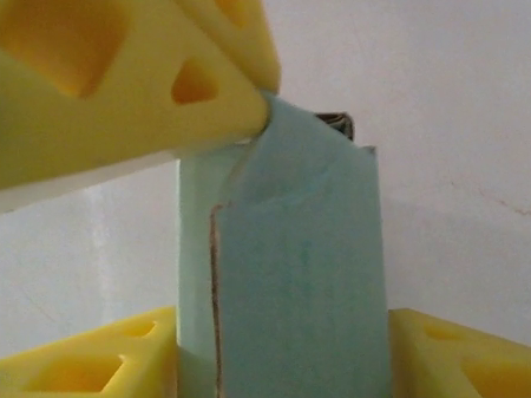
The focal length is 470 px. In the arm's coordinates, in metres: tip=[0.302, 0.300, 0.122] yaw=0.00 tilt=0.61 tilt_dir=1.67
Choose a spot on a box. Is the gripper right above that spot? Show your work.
Box: pixel (290, 293)
Going straight down, the gripper lands at: (288, 328)
Offset right in the image ≈ 0.002 m
Offset up in the image ≈ 0.012 m
Image right, in the arm's axes = (cos(yaw), sin(yaw)) = (cos(0.00), sin(0.00)) = (1.000, 0.000)
Image up, in the arm's axes = (-sin(yaw), cos(yaw)) = (0.000, 1.000)
Move = offset right × image right + offset up × image up = 0.002 × (1.000, 0.000) + 0.012 × (0.000, 1.000) = (0.002, 0.012) m
Target = tip + move = (0.302, 0.300) + (0.002, 0.012) = (0.304, 0.312) m
Distance to move = √(0.002² + 0.012²) = 0.012 m
Lined up (within 0.02 m)? 0.012 < 0.02, so yes
